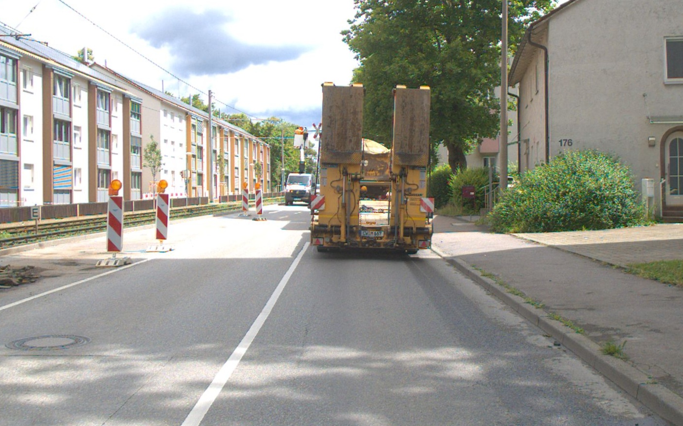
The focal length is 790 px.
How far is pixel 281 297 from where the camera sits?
36.0 feet

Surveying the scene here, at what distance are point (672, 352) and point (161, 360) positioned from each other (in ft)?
14.7

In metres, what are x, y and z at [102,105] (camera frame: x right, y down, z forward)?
(-16.69, -7.19, 55.27)

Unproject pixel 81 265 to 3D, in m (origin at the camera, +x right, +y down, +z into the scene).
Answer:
(-4.95, 0.95, 15.19)

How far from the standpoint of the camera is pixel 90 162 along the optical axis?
176ft

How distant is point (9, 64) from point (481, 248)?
32.1m

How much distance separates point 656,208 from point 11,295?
18749mm

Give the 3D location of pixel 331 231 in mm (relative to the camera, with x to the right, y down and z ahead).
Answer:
(-209, 362, 15912)

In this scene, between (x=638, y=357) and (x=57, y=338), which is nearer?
(x=638, y=357)

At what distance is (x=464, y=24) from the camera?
127 feet

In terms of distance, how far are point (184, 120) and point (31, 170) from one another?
33587mm

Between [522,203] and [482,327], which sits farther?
[522,203]

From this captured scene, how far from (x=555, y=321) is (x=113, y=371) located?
4.61 m

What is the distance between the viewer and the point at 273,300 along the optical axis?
10.7 metres

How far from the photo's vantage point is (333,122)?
15.7 meters

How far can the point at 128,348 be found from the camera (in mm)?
7583

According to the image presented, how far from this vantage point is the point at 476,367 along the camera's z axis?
22.3ft

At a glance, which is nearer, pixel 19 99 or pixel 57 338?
pixel 57 338

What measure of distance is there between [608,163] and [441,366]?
17469 millimetres

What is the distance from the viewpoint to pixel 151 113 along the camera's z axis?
231ft

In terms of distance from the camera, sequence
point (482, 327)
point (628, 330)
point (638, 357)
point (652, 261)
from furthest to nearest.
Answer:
point (652, 261)
point (482, 327)
point (628, 330)
point (638, 357)

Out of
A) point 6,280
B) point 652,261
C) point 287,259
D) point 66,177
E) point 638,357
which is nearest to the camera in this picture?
point 638,357

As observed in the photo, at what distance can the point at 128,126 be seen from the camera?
60540 millimetres
